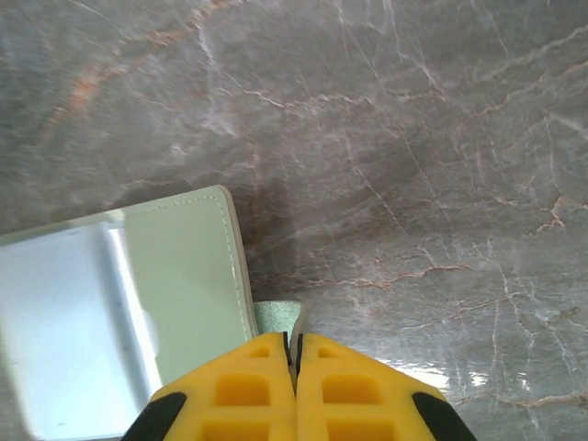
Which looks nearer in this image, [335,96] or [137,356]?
[335,96]

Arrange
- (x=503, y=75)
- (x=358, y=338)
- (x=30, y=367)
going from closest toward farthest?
(x=503, y=75) < (x=358, y=338) < (x=30, y=367)

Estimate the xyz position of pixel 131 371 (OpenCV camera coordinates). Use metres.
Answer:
(-0.073, 0.068, 0.157)

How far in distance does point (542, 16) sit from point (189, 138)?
131 millimetres

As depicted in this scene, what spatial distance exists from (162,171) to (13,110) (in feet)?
0.270

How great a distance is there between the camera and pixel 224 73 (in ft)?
0.460

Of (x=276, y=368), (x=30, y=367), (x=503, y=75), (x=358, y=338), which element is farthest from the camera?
(x=30, y=367)

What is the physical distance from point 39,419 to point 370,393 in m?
0.185

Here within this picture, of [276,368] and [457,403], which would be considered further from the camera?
[457,403]

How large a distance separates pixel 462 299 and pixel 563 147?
0.201 feet

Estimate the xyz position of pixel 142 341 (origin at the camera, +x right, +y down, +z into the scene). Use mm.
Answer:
(-65, 52, 149)

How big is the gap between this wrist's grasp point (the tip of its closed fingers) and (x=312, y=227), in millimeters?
57

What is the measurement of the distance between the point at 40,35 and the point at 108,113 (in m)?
0.047

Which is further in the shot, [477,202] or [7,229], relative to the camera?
[7,229]

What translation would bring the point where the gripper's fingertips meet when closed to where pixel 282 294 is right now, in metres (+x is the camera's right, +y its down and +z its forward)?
(-0.007, -0.004, 0.054)

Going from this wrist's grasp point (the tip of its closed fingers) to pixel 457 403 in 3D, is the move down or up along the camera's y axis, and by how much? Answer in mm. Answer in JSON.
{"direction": "down", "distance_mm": 37}

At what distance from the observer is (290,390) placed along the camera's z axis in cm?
6.4

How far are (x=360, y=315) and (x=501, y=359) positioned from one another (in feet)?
0.174

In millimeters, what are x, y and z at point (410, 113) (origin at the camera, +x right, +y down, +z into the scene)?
(40, -37, 127)

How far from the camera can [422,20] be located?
12.1 centimetres

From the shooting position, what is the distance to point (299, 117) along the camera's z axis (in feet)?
0.446

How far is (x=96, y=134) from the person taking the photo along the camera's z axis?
15.8 centimetres

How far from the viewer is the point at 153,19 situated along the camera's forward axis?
0.472ft

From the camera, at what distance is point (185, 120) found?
5.78 inches

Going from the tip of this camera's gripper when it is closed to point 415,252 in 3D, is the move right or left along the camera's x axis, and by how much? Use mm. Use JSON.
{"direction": "right", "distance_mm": 43}

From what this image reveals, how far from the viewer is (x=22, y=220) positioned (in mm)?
174

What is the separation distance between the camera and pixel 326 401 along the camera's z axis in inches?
2.72
